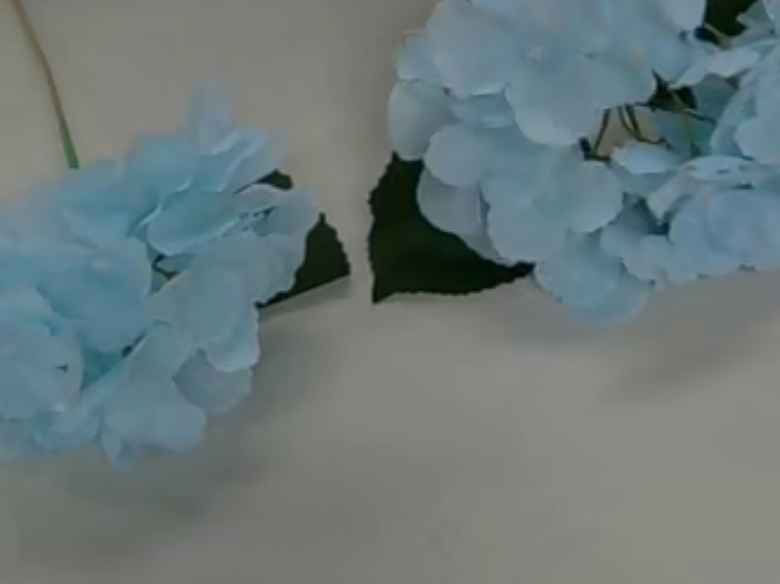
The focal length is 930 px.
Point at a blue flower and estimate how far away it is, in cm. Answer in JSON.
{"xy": [145, 299], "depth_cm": 28.5}
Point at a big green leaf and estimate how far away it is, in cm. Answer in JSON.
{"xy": [403, 251], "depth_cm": 38.0}
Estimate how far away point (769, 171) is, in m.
0.320
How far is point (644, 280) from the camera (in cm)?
33.6
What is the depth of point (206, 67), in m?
0.421
